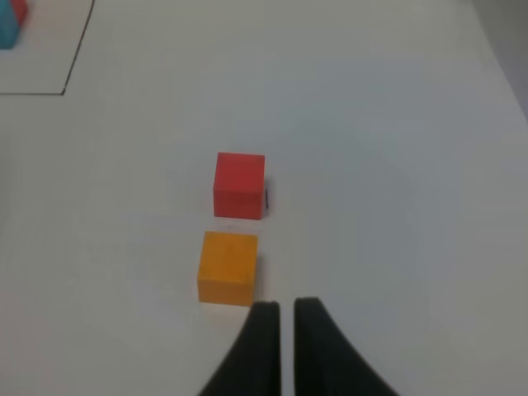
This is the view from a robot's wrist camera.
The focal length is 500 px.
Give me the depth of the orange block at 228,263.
0.362 metres
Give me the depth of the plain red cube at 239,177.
0.408 metres
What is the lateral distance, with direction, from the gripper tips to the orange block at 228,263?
left 0.023 metres
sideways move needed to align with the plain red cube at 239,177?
left 0.015 metres
